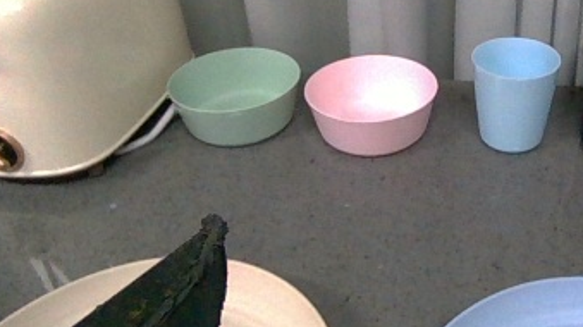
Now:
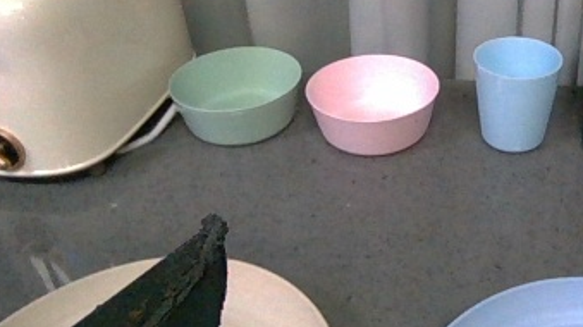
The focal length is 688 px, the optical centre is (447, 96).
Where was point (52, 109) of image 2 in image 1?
[51, 110]
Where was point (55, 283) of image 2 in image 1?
[54, 283]
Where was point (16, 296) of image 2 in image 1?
[15, 297]
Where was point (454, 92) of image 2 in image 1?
[453, 92]
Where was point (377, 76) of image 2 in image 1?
[375, 77]
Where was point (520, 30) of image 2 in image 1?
[518, 30]
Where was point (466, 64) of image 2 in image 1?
[465, 65]
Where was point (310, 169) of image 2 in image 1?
[309, 169]
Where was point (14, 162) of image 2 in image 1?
[13, 163]
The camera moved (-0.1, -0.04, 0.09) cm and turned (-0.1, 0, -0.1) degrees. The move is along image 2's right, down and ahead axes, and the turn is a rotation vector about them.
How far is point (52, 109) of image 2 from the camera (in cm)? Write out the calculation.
Same point in image 1: (51, 110)
Lens distortion: small
Without the rotation = (51, 110) rotated by (0.1, 0, 0.1) degrees = (51, 108)
Parallax in x = 51 - 52 = -1 px, too small to triangulate
Estimated depth ≈ 50.8 cm
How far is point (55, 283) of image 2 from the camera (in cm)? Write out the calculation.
Same point in image 1: (54, 283)
Lens distortion: small
Without the rotation = (54, 283) rotated by (0.1, 0, 0.1) degrees = (54, 281)
Parallax in y = 281 - 283 = -2 px, too small to triangulate
Estimated depth ≈ 46.0 cm
